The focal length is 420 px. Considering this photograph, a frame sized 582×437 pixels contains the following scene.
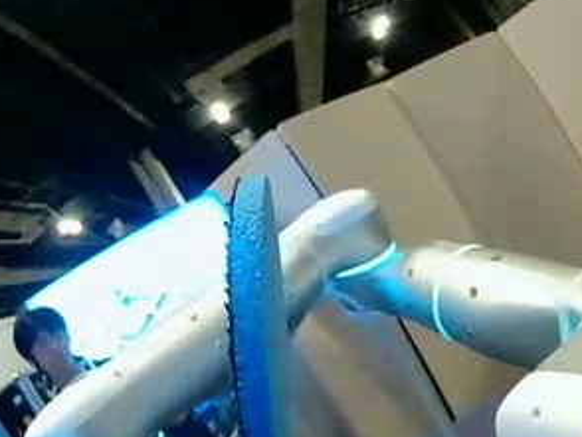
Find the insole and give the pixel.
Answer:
(258, 358)

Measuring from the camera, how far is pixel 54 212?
565.8 cm

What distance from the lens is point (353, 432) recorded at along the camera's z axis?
6.654 ft

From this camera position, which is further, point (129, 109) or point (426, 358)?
point (129, 109)

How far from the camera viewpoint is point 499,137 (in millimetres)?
2059

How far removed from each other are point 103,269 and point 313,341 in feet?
3.53

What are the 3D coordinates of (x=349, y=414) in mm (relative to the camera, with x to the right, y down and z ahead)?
(319, 1023, 2012)

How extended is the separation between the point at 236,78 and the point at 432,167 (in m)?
4.14

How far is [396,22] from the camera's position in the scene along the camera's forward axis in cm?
543.7

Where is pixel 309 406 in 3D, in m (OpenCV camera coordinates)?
(0.107, 1.012, 2.093)

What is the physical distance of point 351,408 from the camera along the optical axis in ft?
6.57

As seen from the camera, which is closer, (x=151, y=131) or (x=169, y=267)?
(x=169, y=267)

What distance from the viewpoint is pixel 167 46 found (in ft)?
15.13

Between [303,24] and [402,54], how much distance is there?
1.42 meters

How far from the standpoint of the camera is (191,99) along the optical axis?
5.64m

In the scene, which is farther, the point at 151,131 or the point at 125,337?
the point at 151,131

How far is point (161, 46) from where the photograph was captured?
4.56 m

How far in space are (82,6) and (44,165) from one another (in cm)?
241.0
